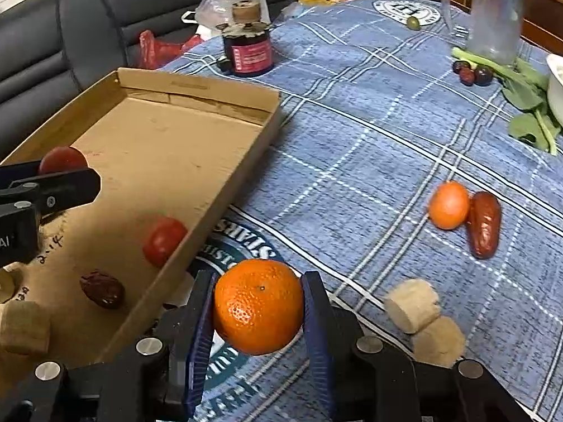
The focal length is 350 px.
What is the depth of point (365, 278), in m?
0.20
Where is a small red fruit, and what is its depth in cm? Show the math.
Pixel: (165, 241)
Edge pixels: (148, 261), (178, 220)
Size in pixels = √((178 - 148)² + (261 - 220)²) = 51 px
Physical size ≈ 3.3 cm
Depth = focal length · physical size / size in pixels = 350 · 3.3 / 51 = 22.6 cm
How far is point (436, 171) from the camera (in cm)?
25.7
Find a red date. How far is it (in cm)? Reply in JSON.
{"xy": [485, 224], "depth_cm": 19.2}
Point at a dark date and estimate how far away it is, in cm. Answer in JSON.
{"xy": [103, 288], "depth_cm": 19.0}
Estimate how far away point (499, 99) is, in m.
0.32
